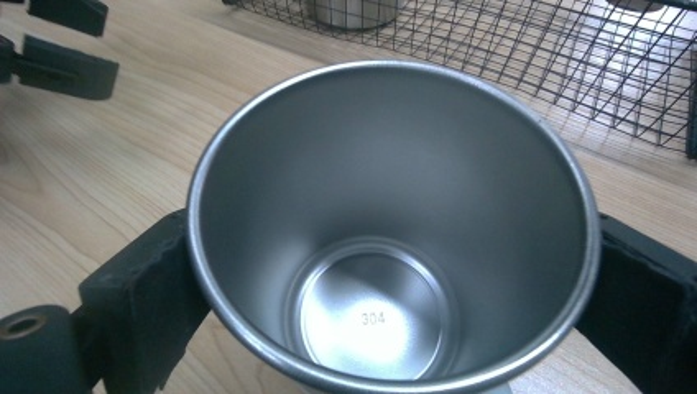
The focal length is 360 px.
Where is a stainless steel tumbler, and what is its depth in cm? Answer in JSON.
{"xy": [395, 233], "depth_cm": 12.5}
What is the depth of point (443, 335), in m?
0.106
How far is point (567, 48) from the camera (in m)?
0.277
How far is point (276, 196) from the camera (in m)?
0.099
